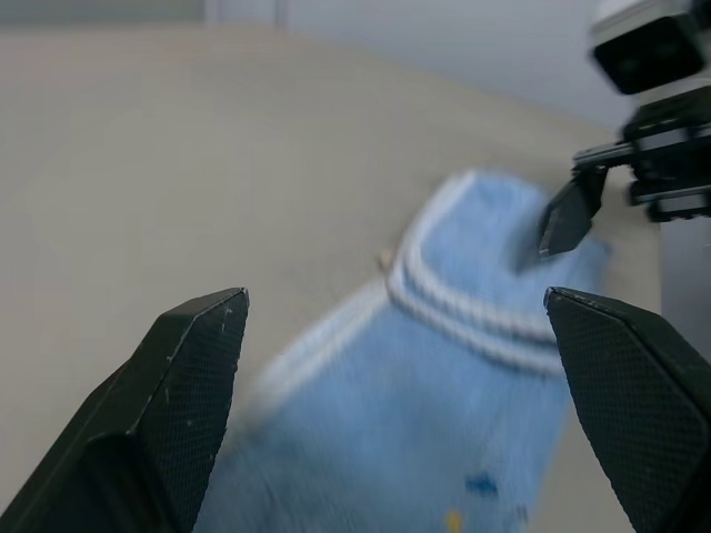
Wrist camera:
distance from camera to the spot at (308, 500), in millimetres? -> 140 millimetres.
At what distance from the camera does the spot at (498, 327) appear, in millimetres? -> 217 millimetres.
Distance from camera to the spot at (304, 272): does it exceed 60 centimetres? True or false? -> False.
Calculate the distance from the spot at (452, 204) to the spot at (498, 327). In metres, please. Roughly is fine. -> 0.10 metres.
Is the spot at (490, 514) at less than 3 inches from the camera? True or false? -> False.
